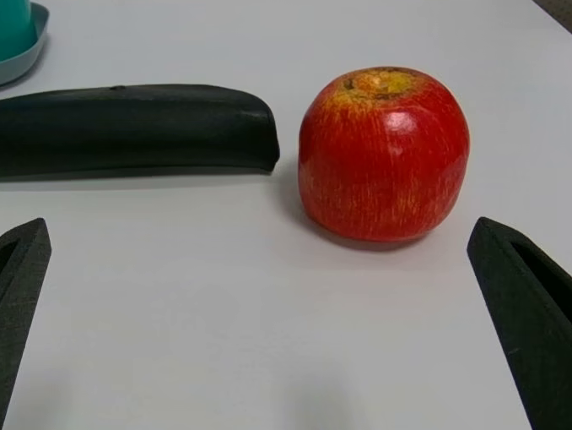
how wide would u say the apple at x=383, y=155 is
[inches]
About 2.9 in.
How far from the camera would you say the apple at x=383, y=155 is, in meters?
It's roughly 0.230 m from the lens.
